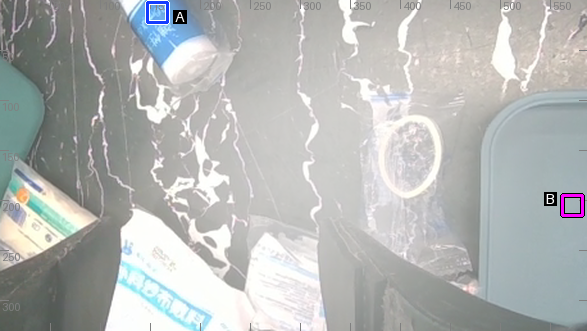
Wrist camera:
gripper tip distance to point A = 15 cm
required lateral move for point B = Right
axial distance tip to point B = 4 cm
